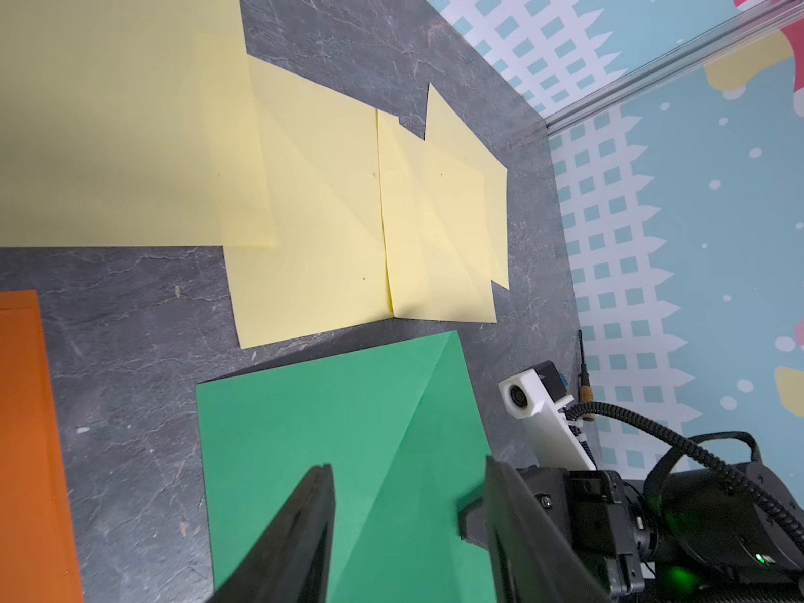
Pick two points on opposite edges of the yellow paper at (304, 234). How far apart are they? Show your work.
Actual span ≈ 18.8 cm
Edge pixels: (291, 73), (312, 333)
Span in the image = sqrt((312 - 291)^2 + (333 - 73)^2) = 261 px
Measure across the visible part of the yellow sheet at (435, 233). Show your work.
Actual span ≈ 18.7 cm
Edge pixels: (427, 142), (444, 319)
Span in the image = sqrt((444 - 427)^2 + (319 - 142)^2) = 178 px
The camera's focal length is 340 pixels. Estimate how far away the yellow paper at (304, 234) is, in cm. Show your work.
Distance from the camera = focal length * actual span / span in the image = 340 * 18.8 / 261 = 24.5 cm
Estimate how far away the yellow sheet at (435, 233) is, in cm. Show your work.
Distance from the camera = focal length * actual span / span in the image = 340 * 18.7 / 178 = 35.7 cm
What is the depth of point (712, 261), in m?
0.60
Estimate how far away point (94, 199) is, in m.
0.16
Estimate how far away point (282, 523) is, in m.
0.07
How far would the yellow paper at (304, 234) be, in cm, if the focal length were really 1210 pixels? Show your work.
Distance from the camera = focal length * actual span / span in the image = 1210 * 18.8 / 261 = 87.2 cm
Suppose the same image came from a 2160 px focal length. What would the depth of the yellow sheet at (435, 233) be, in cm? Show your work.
Distance from the camera = focal length * actual span / span in the image = 2160 * 18.7 / 178 = 226.9 cm
